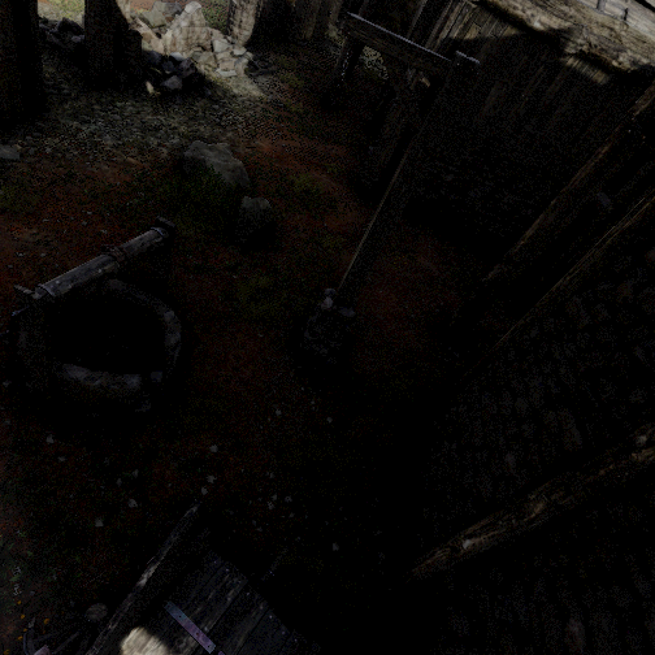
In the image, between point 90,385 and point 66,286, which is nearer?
point 66,286

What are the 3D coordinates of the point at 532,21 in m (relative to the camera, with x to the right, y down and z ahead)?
(4.51, -6.77, 9.75)

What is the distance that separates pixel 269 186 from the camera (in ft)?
35.2

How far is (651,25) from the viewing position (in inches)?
391

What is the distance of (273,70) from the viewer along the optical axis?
1605 centimetres

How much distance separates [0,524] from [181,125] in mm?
10158

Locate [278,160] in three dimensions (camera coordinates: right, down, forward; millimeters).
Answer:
(-1395, -4623, 11774)

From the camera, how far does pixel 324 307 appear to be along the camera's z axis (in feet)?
22.3

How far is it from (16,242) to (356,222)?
7467 millimetres

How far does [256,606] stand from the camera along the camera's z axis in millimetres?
4024

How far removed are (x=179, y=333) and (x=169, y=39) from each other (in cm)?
1166

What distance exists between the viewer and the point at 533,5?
9661 mm

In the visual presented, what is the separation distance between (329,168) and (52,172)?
7038mm

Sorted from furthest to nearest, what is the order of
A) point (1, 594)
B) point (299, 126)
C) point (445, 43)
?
1. point (299, 126)
2. point (445, 43)
3. point (1, 594)

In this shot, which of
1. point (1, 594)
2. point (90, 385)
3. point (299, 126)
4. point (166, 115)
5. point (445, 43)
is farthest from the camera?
point (299, 126)

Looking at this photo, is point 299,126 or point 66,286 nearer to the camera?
point 66,286

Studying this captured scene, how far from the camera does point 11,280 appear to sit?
6.27 m

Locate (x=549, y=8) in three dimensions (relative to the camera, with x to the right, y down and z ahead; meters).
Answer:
(4.83, -6.98, 9.67)

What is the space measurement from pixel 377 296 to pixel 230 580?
645 centimetres

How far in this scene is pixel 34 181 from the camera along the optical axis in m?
7.86

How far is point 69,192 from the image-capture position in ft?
26.2

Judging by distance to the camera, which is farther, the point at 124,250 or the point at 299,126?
the point at 299,126

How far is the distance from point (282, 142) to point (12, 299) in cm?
888
